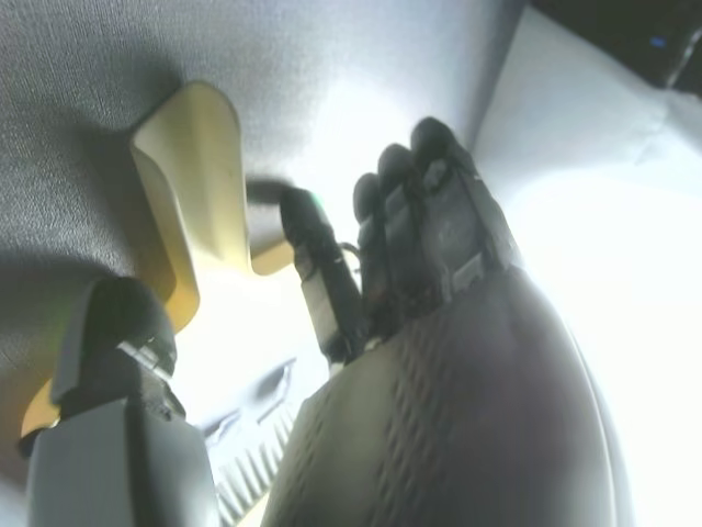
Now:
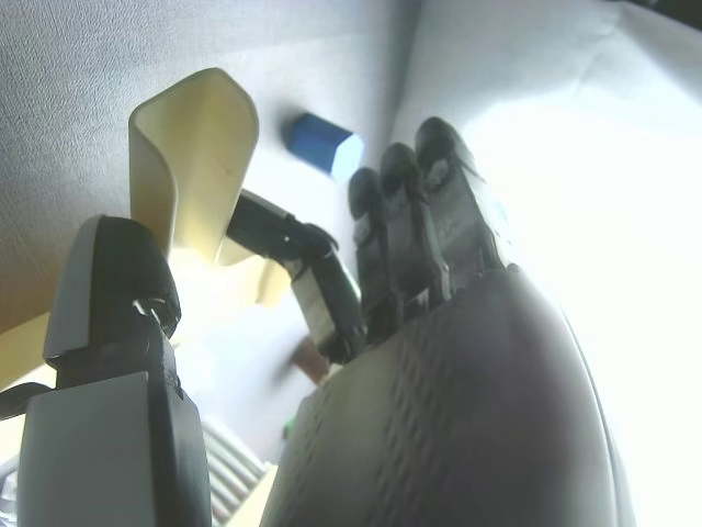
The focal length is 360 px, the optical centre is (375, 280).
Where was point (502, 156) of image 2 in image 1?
[559, 219]
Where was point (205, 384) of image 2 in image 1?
[296, 405]
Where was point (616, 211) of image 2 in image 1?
[665, 272]
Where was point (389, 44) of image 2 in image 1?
[466, 128]
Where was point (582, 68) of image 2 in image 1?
[635, 155]
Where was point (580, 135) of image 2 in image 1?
[632, 207]
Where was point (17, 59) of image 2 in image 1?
[252, 183]
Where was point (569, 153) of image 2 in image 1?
[622, 221]
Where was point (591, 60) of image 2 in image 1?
[643, 150]
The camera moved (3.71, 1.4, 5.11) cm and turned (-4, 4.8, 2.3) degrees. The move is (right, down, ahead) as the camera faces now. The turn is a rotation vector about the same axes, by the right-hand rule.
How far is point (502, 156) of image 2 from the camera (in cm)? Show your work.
In image 1: (559, 219)
Lens distortion: small
Without the rotation = (559, 219) rotated by (4, -4.8, -2.3) degrees = (522, 189)
Disparity in y = 189 - 156 = 33 px
Pixels from centre = 189 - 280 = -91 px
Depth = (focal length * move down - pixels from centre * move ahead) / disparity = (360 * 1.4 - (-91) * 5.11) / 33 = (504 - (-465.01)) / 33 = 969.01 / 33 = 29.4 cm
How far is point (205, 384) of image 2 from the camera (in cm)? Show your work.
In image 1: (296, 405)
Lens distortion: small
Without the rotation = (296, 405) rotated by (4, -4.8, -2.3) degrees = (270, 383)
Disparity in x = 270 - 205 = 65 px
Pixels from centre = 270 - 375 = -105 px
Depth = (focal length * move right - pixels from centre * move ahead) / disparity = (360 * 3.71 - (-105) * 5.11) / 65 = (1335.6 - (-536.55)) / 65 = 1872.15 / 65 = 28.8 cm
